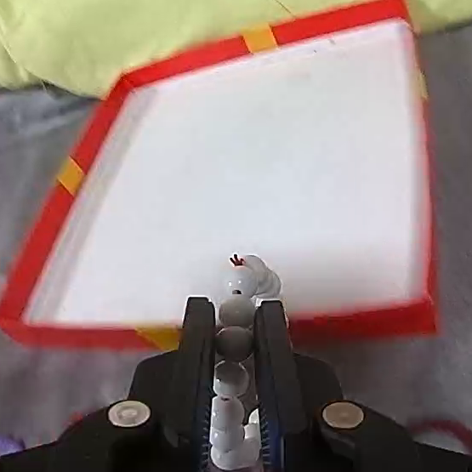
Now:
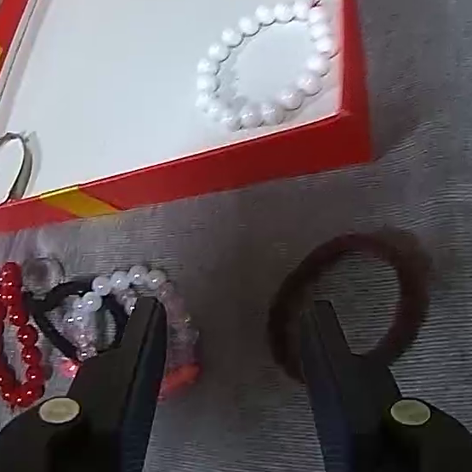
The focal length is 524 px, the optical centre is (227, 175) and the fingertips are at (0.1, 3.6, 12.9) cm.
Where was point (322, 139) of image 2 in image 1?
[396, 321]
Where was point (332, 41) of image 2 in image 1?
[408, 232]
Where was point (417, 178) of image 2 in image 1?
out of view
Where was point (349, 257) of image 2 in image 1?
[424, 432]
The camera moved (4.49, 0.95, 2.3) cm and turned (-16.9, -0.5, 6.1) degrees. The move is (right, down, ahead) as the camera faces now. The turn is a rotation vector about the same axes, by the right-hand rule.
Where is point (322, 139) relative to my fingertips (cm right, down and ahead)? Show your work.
Same point in image 1: (396, 321)
Lens distortion: too large to triangulate
Depth ≈ 17.5 cm
Right of the camera = (x − centre x) × depth / focal length = (322 − 227) × 17.5 / 524 = 3.2 cm
Down from the camera = (y − centre y) × depth / focal length = (139 − 175) × 17.5 / 524 = -1.2 cm
Offset = (right, down, depth) − fingertips = (3.2, -1.2, 17.5) − (0.1, 3.6, 12.9) = (3.1, -4.8, 4.6) cm
Between the fingers? no
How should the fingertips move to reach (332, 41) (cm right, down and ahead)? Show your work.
Same point in image 1: (408, 232)
Lens distortion: too large to triangulate
Depth ≈ 20.7 cm
Right of the camera ≈ 4.3 cm
Down from the camera ≈ -5.5 cm
Offset = (right, down, depth) − fingertips = (4.3, -5.5, 20.7) − (0.1, 3.6, 12.9) = (4.2, -9.1, 7.8) cm
Between the fingers? no
